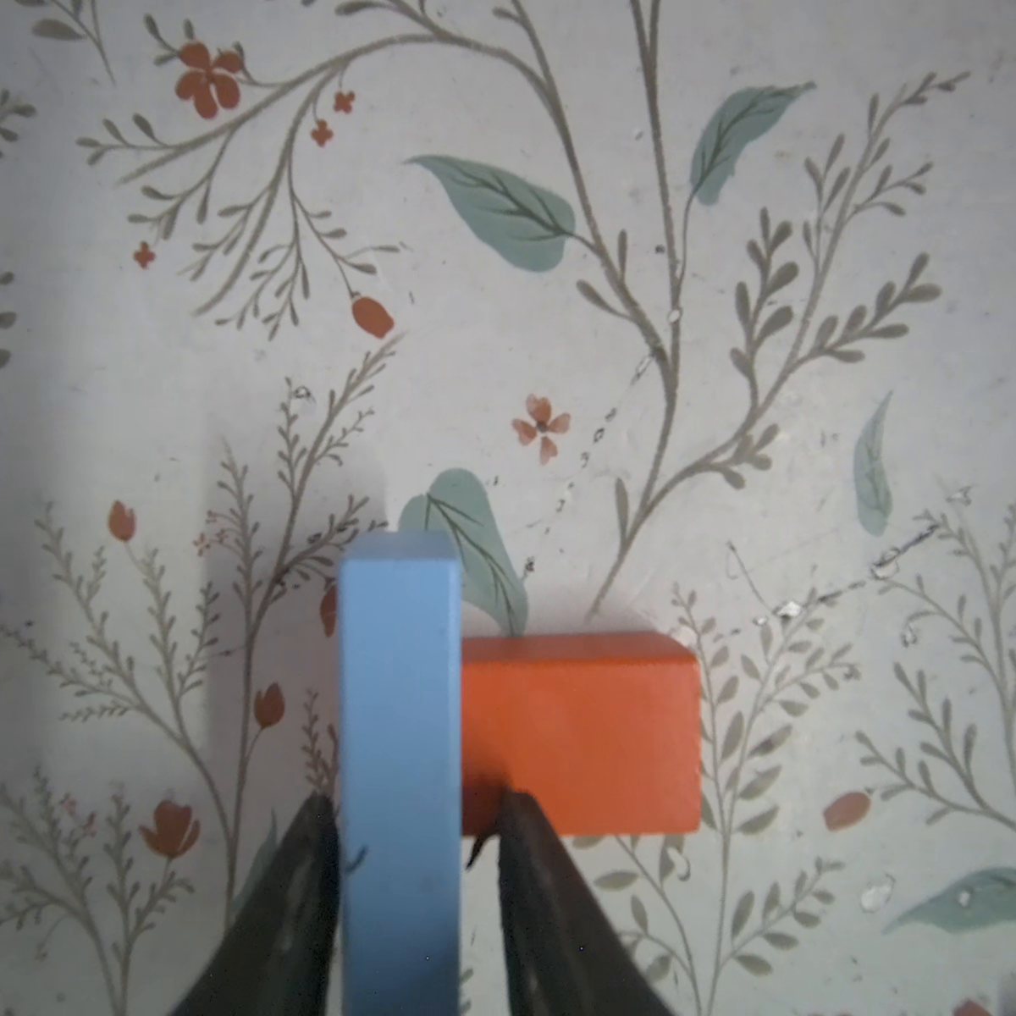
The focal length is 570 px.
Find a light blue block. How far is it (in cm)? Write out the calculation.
Position in the image: (398, 573)
Edge pixels: (339, 773), (461, 773)
Apparent span = 461 − 339 = 122 px
True span ≈ 1.5 cm
Depth = focal length × true span / apparent span = 570 × 1.5 / 122 = 7.0 cm
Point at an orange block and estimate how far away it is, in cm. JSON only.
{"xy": [578, 707], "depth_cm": 9.7}
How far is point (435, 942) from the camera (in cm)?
7.0
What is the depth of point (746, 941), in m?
0.12
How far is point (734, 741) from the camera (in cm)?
11.2
